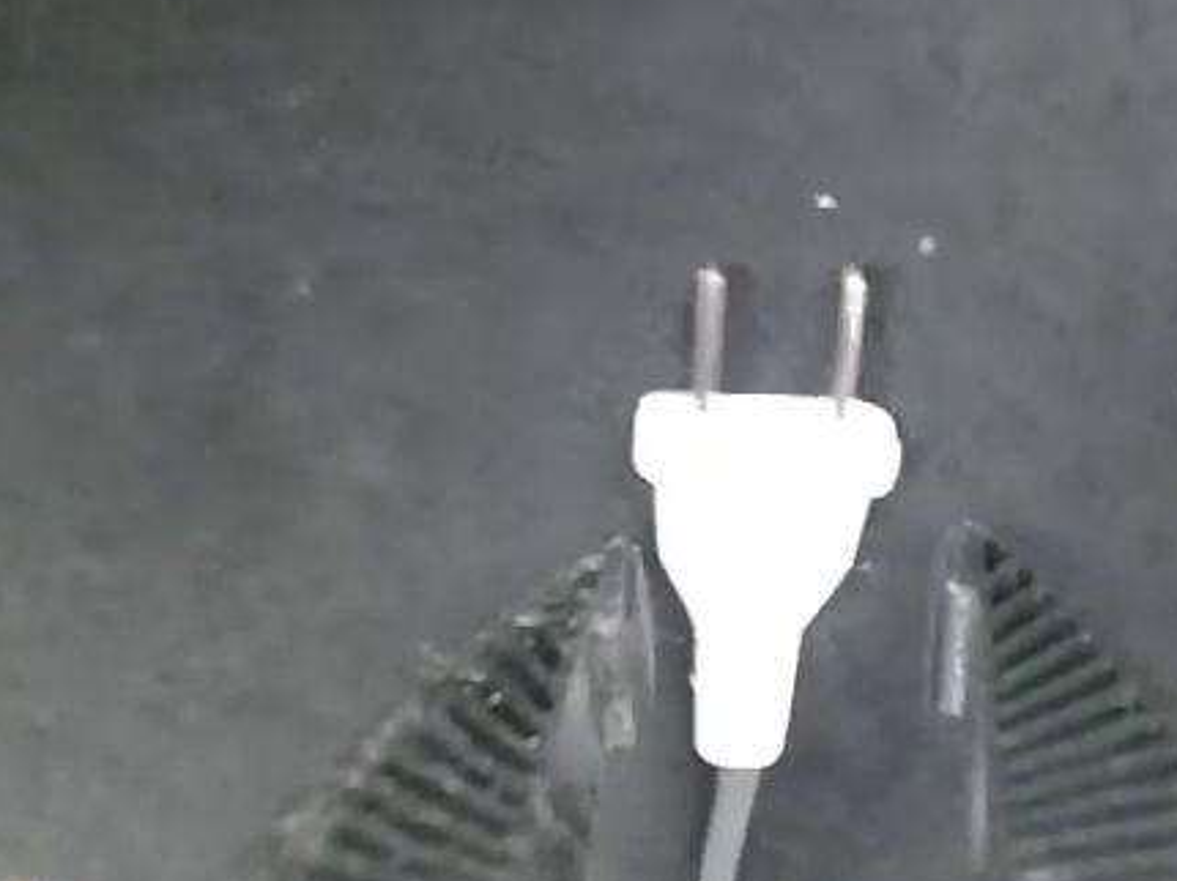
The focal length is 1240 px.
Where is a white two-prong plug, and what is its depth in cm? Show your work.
Pixel: (765, 480)
Edges: (657, 534), (890, 485)
Size in the image = sqrt((890 - 657)^2 + (534 - 485)^2) = 238 px
True size ≈ 2.3 cm
Depth = focal length * true size / size in the image = 1240 * 2.3 / 238 = 12.0 cm
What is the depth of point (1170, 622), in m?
0.13
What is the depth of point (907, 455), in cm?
12.0
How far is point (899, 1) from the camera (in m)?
0.10
